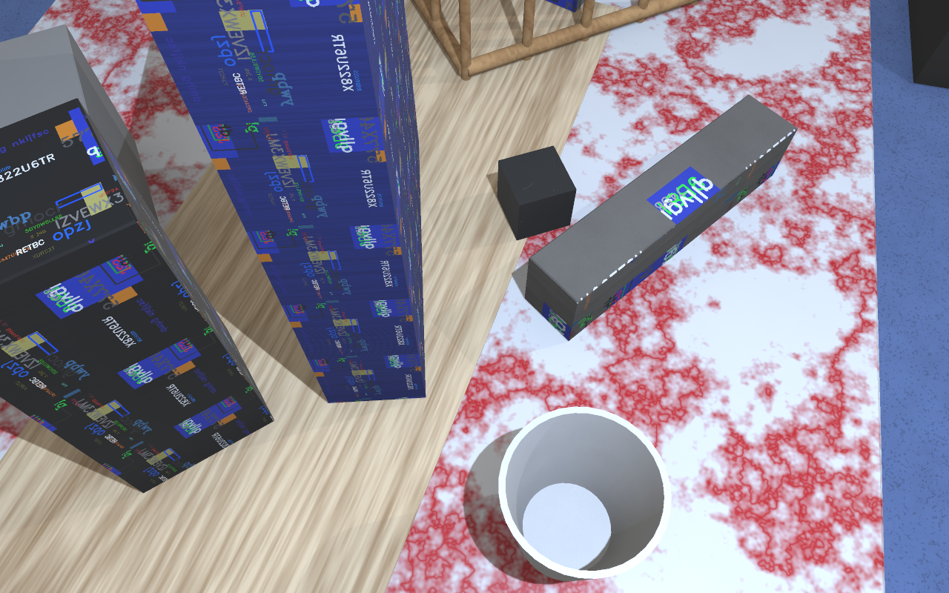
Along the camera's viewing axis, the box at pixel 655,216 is 41.3 centimeters out.
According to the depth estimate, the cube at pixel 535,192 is 43.4 centimeters from the camera.
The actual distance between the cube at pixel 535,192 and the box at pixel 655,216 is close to 7.1 centimeters.
